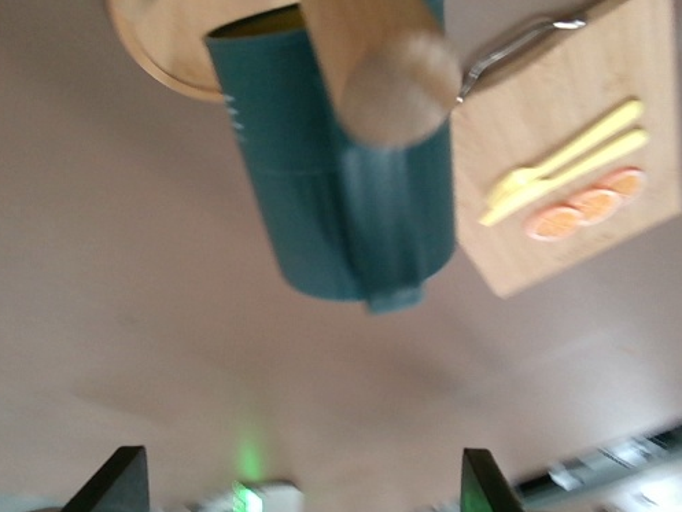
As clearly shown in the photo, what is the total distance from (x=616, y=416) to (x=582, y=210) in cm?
92.0

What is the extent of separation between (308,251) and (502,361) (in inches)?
31.29

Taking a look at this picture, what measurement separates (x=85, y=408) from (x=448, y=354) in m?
0.539

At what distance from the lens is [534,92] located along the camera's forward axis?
1.502ft

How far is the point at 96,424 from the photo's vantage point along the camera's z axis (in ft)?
2.515

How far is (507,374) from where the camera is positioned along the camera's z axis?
94.2 centimetres

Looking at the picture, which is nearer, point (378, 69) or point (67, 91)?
point (378, 69)

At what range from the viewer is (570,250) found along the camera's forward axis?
2.155 feet

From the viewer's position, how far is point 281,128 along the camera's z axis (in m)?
0.155

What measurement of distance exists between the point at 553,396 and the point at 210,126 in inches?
36.54

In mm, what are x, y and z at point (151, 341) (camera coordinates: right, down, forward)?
(-230, 103, 639)

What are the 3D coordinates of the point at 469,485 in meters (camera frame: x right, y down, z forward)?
(0.034, 0.060, 0.137)

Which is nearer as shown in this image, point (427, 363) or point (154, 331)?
point (154, 331)

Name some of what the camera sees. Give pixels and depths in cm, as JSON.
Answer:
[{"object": "cup", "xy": [342, 176], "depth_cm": 15.6}]

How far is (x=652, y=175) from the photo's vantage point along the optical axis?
57.8 cm

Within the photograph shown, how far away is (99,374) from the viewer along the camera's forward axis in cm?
66.9

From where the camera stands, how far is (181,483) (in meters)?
1.013

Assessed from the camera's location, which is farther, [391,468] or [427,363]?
[391,468]
